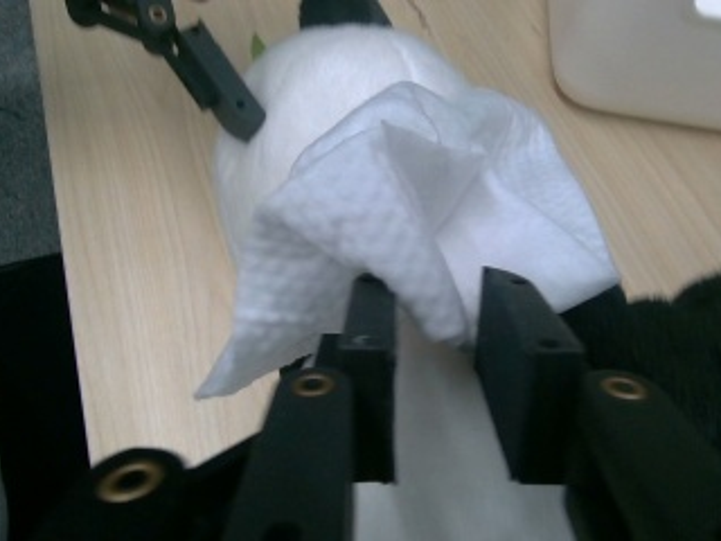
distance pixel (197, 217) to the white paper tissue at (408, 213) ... 211 mm
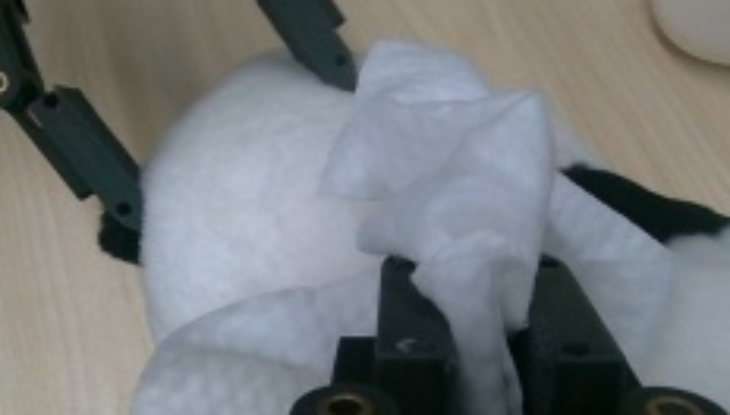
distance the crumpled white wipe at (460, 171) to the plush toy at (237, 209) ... 57 mm
